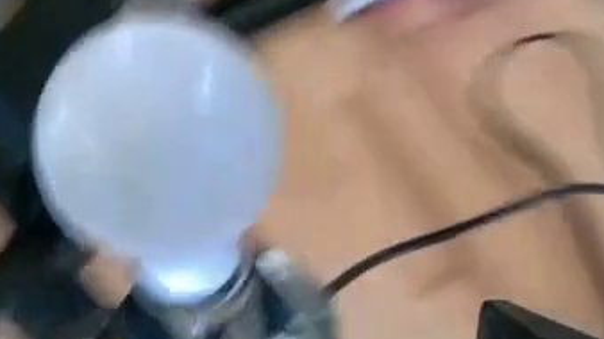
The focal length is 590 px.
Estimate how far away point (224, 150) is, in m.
0.130
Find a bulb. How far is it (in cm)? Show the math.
Position in the image: (158, 116)
Edges: (59, 65), (257, 215)
Apparent size = √((257 - 59)² + (215 - 65)²) = 248 px
Real size ≈ 5.5 cm
Depth = focal length · real size / apparent size = 590 · 5.5 / 248 = 13.1 cm
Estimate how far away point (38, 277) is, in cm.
19.1
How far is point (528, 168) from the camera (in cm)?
32.2
